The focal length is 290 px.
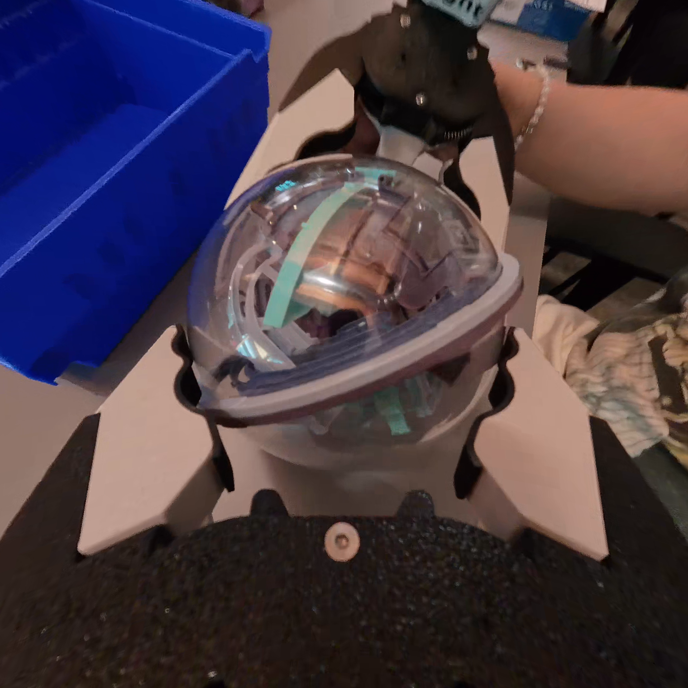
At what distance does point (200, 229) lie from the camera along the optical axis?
0.835 ft

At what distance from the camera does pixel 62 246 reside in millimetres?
148

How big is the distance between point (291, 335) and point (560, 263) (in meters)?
1.61

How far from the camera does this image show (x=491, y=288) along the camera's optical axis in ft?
0.32

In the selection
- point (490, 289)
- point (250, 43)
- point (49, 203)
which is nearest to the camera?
point (490, 289)

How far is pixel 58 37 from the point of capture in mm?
261

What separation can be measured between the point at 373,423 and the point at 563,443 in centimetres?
5.1

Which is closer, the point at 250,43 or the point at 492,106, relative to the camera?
the point at 492,106

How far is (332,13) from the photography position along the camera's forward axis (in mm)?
448

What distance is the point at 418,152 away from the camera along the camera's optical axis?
18.1 cm

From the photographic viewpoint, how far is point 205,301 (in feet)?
0.34

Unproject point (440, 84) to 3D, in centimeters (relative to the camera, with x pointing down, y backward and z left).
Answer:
(-14.2, -15.8, -5.3)

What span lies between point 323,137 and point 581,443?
6.91 inches

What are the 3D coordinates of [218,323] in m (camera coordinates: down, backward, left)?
(-0.007, -0.099, 0.043)

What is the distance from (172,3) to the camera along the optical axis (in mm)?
232

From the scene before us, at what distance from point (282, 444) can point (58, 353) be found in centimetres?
17.1

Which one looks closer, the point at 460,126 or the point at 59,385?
the point at 460,126
